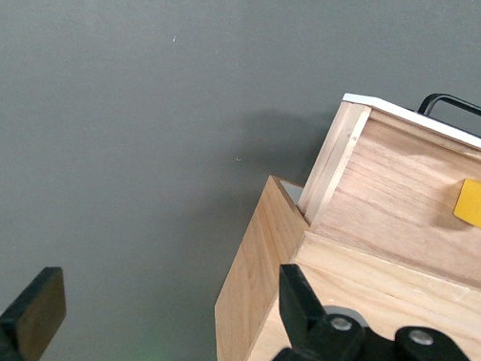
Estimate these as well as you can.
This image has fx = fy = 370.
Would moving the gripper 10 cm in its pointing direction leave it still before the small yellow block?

Yes

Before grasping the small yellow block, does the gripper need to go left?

No

